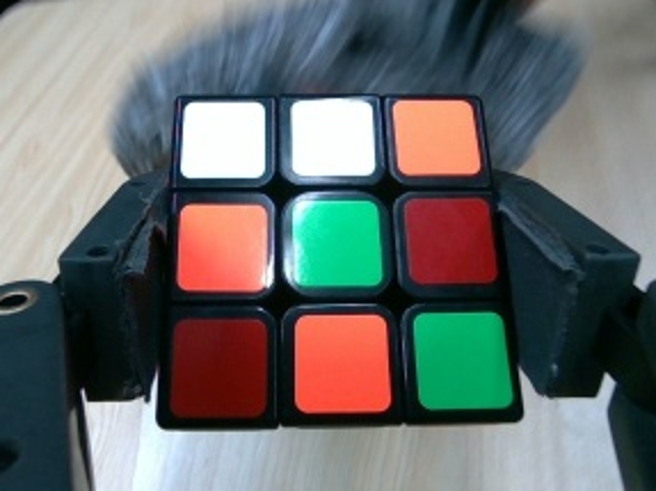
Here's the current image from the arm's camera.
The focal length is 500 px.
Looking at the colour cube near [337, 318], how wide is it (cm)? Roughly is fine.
Around 6 centimeters across.
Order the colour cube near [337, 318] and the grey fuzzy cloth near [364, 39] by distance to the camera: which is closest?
The colour cube is the nearer one.
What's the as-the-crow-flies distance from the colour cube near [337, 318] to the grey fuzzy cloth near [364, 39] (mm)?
Somewhere around 75 millimeters.
